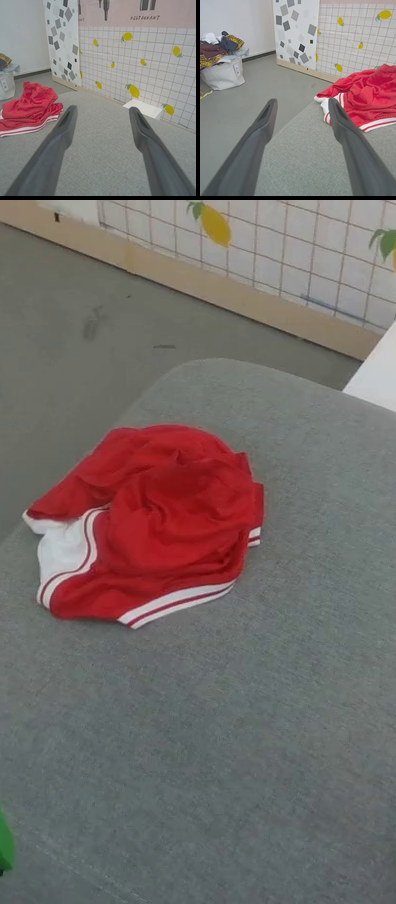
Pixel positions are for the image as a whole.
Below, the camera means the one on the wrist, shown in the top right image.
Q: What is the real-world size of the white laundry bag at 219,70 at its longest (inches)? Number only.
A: 13
